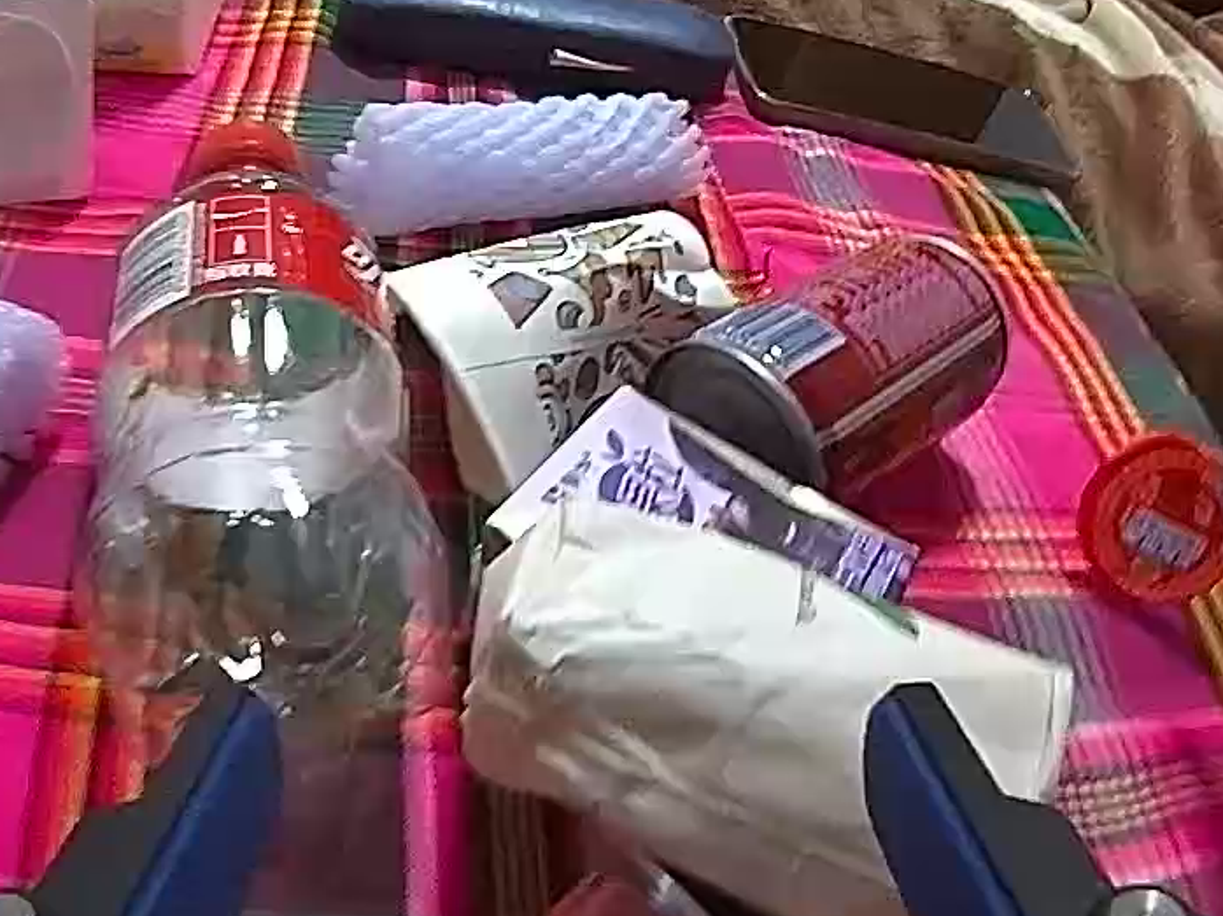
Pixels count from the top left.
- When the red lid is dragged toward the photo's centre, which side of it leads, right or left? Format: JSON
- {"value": "left"}
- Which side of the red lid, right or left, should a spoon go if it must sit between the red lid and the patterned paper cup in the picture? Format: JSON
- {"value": "left"}
